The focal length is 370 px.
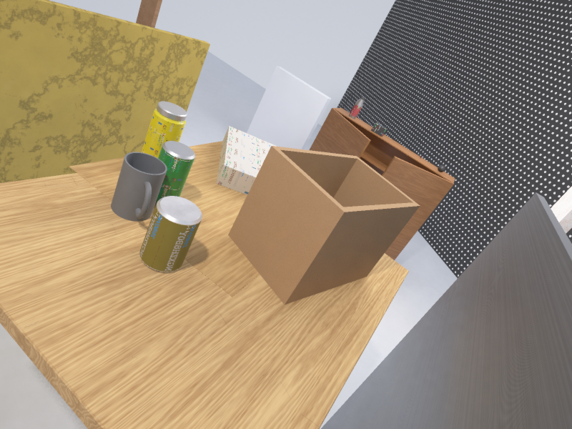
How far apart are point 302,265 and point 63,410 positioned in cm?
94.1

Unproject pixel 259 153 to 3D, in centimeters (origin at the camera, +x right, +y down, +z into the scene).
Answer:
(-7.7, -18.1, 110.6)

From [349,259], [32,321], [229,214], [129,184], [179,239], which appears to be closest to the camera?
[32,321]

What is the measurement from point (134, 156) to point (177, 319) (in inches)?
12.40

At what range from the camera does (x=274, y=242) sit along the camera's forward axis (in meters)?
0.706

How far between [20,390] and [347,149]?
185.8cm

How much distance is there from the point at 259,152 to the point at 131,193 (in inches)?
19.97

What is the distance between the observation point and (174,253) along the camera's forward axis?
0.605m

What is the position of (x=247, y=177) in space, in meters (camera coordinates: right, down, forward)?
(-0.097, -0.094, 0.955)

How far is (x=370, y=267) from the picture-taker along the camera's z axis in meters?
0.891

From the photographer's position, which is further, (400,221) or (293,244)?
(400,221)

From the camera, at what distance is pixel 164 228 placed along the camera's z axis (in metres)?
0.577

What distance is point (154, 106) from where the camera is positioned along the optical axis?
1.190 m

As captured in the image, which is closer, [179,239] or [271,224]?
[179,239]

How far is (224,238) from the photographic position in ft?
2.559

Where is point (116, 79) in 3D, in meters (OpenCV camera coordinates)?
(-0.460, -0.366, 1.018)

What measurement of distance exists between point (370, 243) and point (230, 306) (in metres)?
0.320

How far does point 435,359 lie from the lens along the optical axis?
2.238ft

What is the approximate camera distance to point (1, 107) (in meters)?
0.827

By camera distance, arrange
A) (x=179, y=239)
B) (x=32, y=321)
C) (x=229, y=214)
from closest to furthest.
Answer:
(x=32, y=321)
(x=179, y=239)
(x=229, y=214)

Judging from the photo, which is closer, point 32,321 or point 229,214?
point 32,321

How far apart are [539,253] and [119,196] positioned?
2.309 ft

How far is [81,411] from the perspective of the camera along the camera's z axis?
418mm
